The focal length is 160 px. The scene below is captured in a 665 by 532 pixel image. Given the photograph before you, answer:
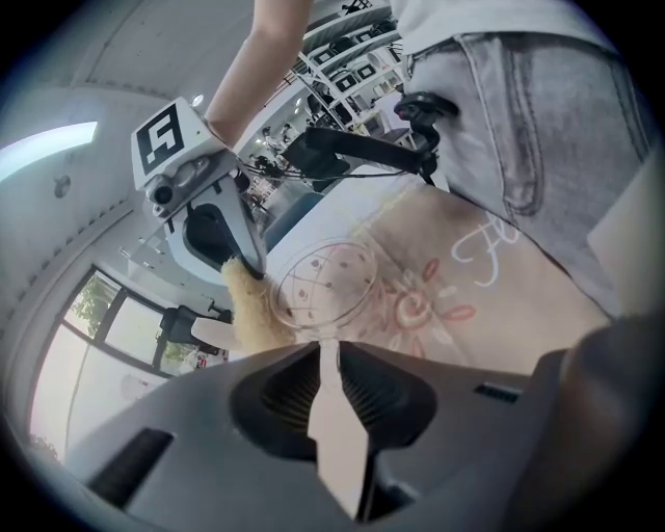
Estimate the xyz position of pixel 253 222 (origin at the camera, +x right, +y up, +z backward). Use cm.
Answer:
(-7.3, 4.0, -13.8)

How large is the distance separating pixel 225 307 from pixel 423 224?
2350 millimetres

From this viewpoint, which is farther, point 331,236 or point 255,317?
point 331,236

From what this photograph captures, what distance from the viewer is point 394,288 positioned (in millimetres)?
172

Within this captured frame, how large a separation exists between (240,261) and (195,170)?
98 millimetres

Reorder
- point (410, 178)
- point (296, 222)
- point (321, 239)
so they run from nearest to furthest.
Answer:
point (410, 178) < point (321, 239) < point (296, 222)

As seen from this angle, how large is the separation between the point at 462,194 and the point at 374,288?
17.4 cm

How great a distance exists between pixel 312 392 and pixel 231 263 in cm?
11.6

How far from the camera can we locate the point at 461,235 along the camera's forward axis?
143 mm

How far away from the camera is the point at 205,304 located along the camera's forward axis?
66.60 inches

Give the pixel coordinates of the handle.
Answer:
(326, 357)

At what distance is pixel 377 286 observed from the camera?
0.616ft

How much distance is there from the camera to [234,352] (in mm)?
337

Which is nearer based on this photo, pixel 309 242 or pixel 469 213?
pixel 469 213

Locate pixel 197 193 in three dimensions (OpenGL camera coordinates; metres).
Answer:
(-0.127, 0.069, -0.117)

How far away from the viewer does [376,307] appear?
0.175m

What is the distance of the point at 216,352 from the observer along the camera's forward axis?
1.496 meters

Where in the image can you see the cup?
(330,277)

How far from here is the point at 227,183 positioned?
0.123 metres
